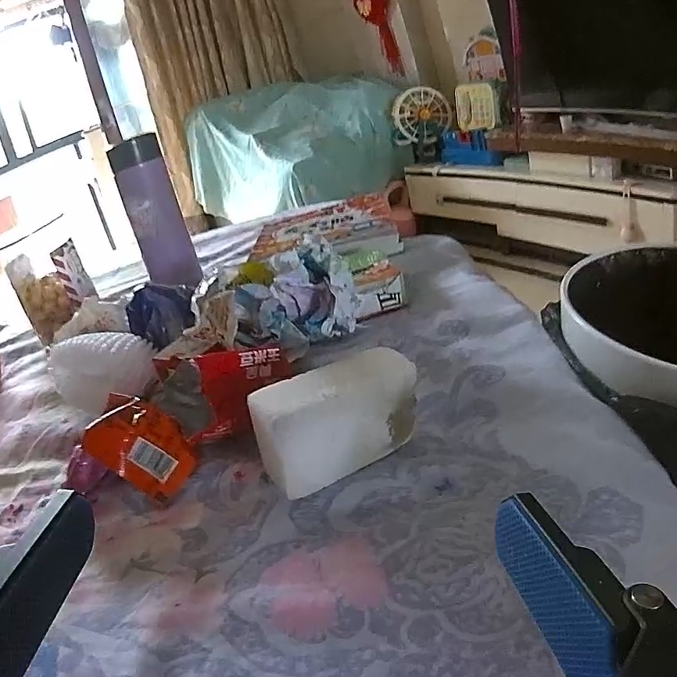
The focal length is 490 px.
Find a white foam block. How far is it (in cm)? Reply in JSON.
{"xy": [322, 424], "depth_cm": 20.9}
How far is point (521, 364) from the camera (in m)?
0.249
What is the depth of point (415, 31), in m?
1.628
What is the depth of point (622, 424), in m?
0.188
